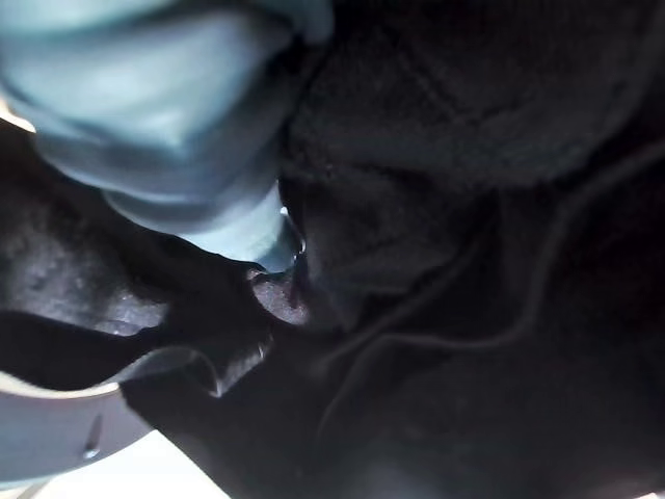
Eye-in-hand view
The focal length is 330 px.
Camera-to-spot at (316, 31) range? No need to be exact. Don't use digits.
six centimetres
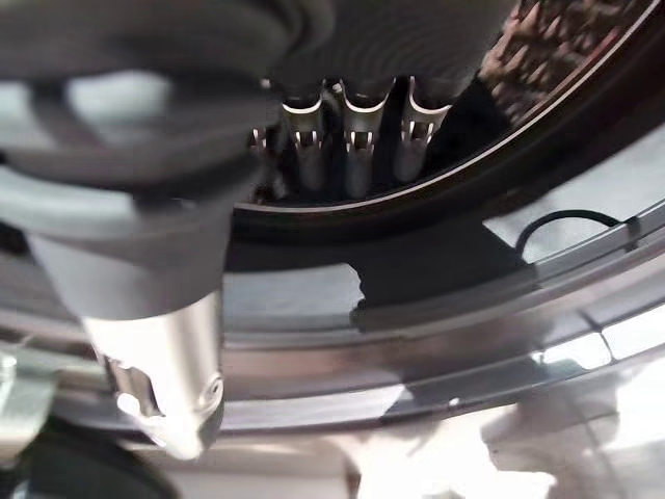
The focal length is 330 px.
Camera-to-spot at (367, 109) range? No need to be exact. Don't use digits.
twelve centimetres
